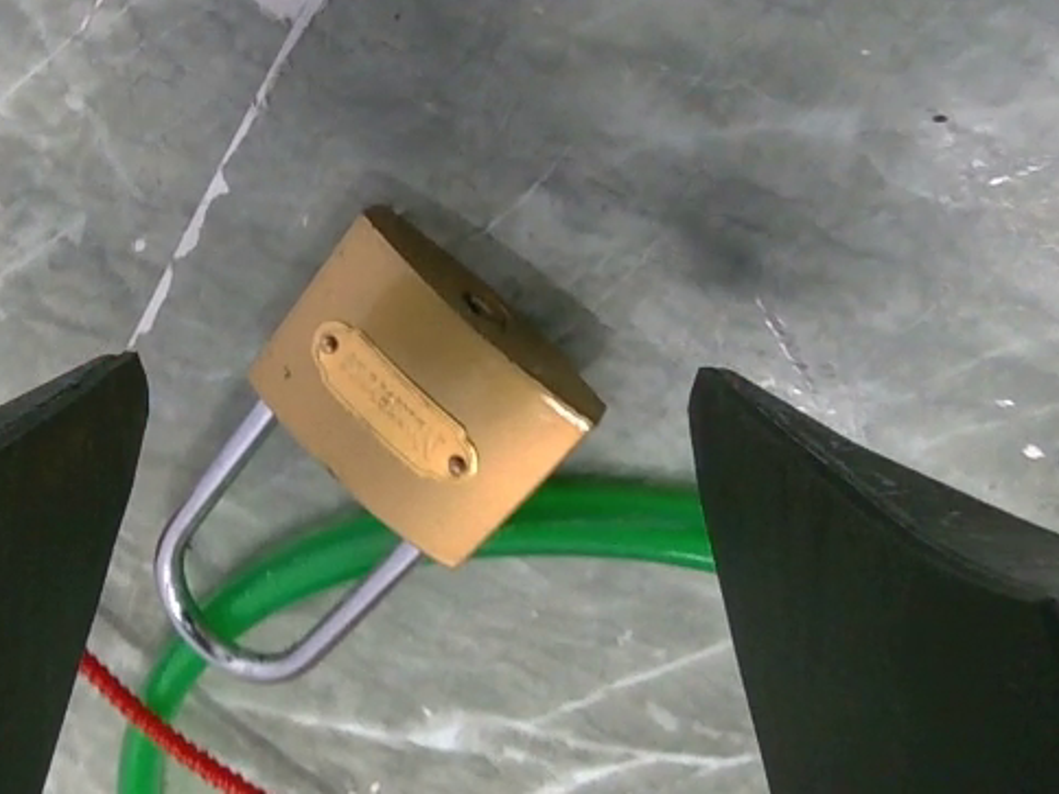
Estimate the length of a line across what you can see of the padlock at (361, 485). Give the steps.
True size ~ 5.1 cm
Edges: (254, 388), (449, 565)
Size in the image = sqrt((449 - 254)**2 + (565 - 388)**2) = 263 px
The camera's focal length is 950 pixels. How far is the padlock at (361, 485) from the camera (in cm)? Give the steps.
Depth = focal length * true size / size in the image = 950 * 5.1 / 263 = 18.4 cm
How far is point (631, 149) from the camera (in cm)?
16.3
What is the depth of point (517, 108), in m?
0.165
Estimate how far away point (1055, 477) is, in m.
0.166
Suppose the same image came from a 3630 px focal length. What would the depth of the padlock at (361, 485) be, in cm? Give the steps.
Depth = focal length * true size / size in the image = 3630 * 5.1 / 263 = 70.4 cm
